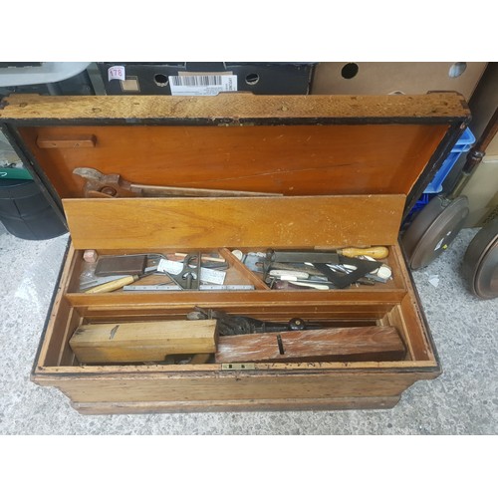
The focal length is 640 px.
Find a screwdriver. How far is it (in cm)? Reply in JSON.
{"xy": [118, 283], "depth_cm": 173.1}
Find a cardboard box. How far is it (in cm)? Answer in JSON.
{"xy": [394, 78], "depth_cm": 162.9}
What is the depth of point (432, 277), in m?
2.102
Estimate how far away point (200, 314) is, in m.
1.718
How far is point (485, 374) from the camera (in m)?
1.903
